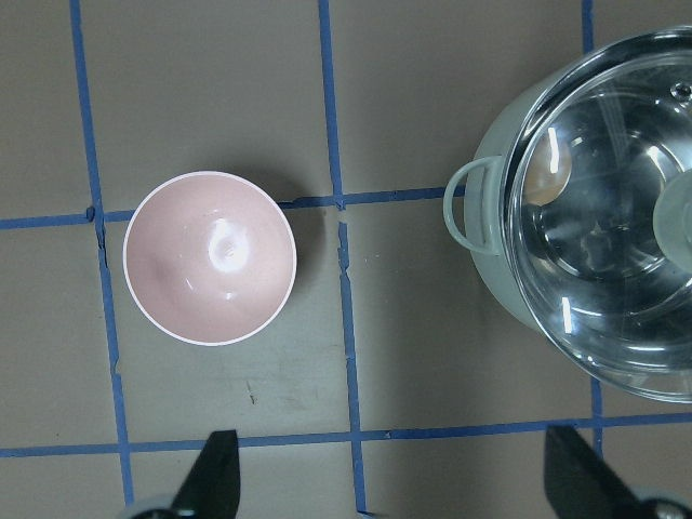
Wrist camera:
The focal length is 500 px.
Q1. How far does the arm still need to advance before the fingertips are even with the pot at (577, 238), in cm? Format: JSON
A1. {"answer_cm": 28.9}

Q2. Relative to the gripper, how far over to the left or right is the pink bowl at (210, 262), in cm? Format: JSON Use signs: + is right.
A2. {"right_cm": -14.9}

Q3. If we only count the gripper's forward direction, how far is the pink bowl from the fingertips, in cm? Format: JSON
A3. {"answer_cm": 32.9}

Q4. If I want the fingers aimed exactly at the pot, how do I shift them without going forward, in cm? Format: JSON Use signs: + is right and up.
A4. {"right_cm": 18.7, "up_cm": 4.6}

